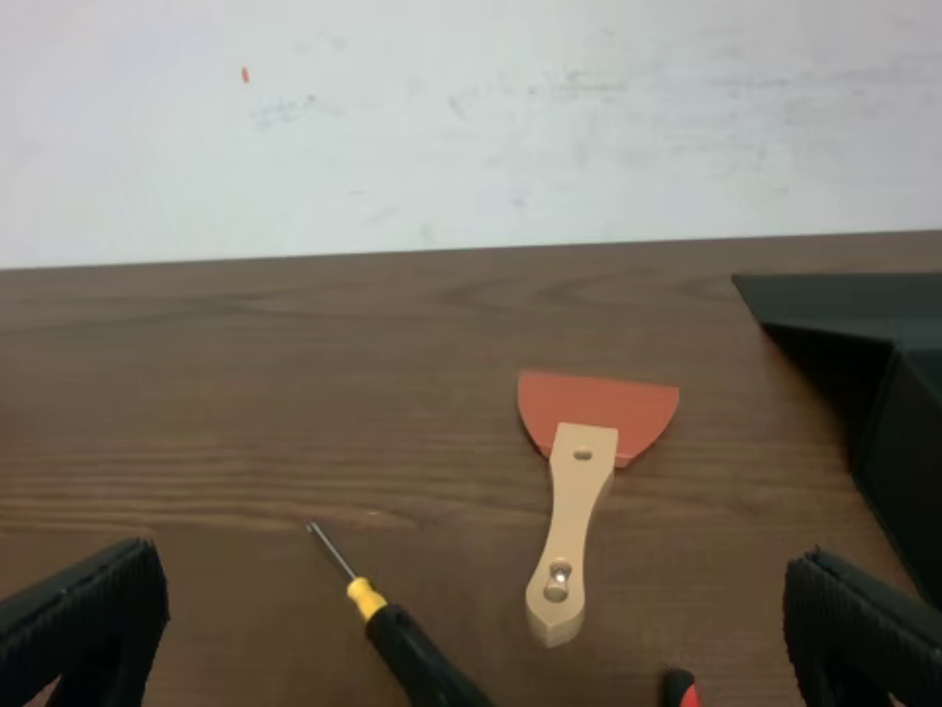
- To center the gripper on the orange-bladed scraper at column 595, row 419, go left or right? Reply in plain English.
- In this image, the orange-bladed scraper at column 595, row 419 sits on the gripper's right.
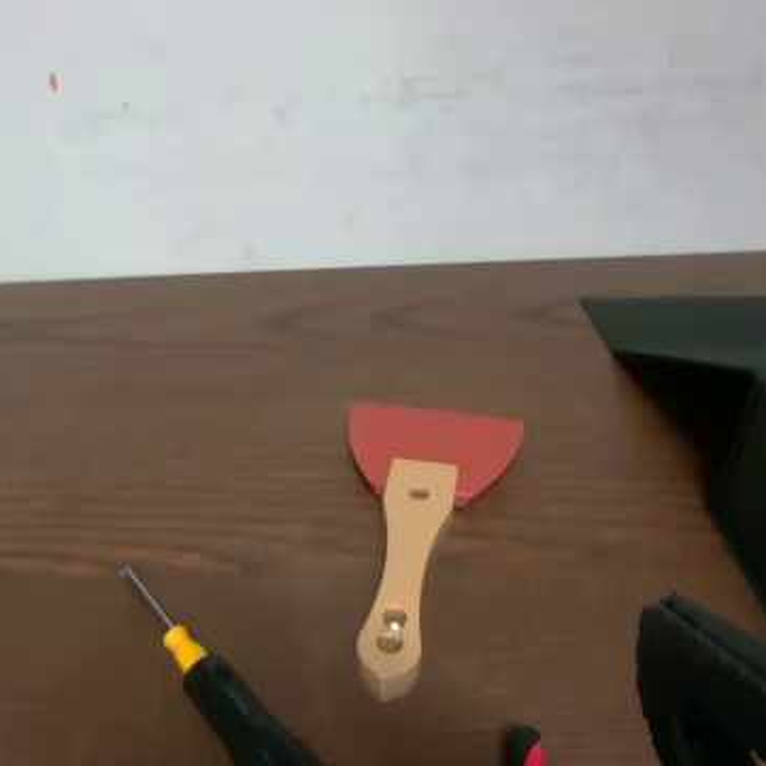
- To center the gripper on the screwdriver at column 247, row 715, go left or right? Reply in plain English.
- In this image, the screwdriver at column 247, row 715 sits on the gripper's left.
